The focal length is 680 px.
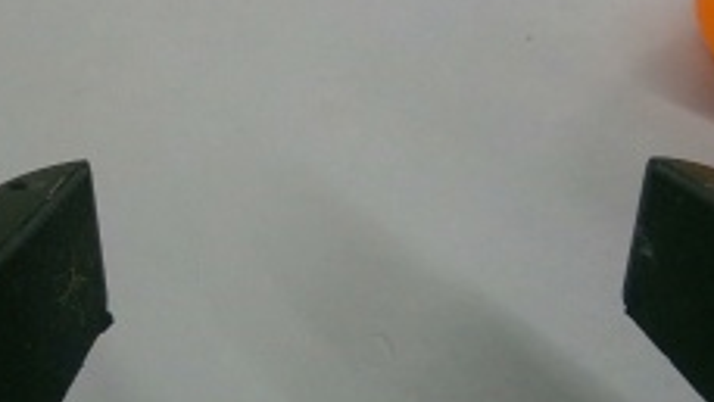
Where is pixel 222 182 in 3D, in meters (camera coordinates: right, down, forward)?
(-0.035, -0.005, 0.173)

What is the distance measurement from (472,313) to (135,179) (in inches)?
3.76

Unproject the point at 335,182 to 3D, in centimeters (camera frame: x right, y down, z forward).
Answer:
(-0.6, -0.5, 16.6)

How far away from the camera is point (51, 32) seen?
0.715ft

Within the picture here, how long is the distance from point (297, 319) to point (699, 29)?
0.111m

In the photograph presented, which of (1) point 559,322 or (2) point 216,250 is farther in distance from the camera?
(2) point 216,250

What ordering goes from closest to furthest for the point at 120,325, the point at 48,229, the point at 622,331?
the point at 48,229
the point at 622,331
the point at 120,325

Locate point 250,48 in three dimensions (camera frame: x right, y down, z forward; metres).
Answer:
(-0.031, -0.044, 0.196)

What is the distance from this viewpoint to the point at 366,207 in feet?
0.527

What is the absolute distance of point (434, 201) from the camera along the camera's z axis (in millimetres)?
158

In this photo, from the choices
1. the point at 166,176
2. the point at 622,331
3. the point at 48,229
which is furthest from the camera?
the point at 166,176

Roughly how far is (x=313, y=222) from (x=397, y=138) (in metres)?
0.030

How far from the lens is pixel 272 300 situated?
153 mm

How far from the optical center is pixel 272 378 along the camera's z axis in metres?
0.143

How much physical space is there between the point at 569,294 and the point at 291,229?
2.51 inches

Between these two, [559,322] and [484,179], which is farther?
[484,179]

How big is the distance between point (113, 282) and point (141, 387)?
0.030m

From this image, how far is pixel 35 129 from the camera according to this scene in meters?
0.196

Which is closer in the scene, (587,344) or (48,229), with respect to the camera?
(48,229)

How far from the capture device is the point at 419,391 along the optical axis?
13.6 cm

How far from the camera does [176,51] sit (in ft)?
0.661

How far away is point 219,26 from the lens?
20.3 cm

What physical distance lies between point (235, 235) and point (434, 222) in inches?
1.89
